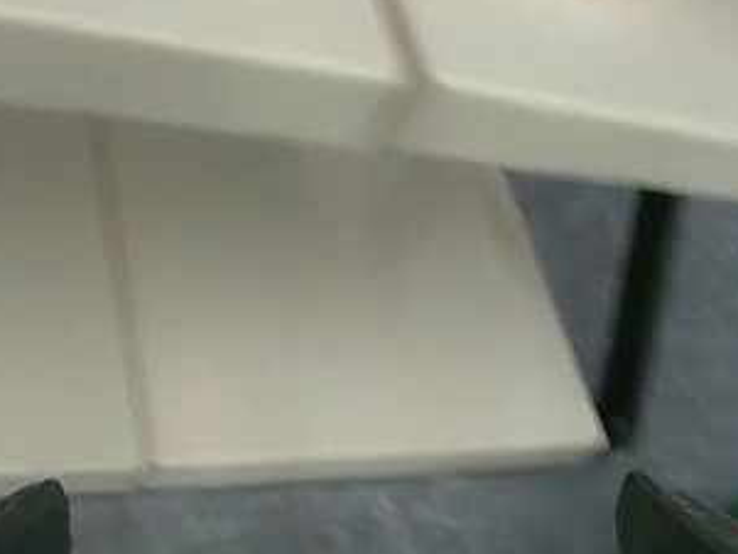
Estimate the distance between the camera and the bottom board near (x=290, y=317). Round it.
0.43 m
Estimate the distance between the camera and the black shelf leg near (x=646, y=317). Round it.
0.48 m
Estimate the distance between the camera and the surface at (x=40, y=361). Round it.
0.36 m
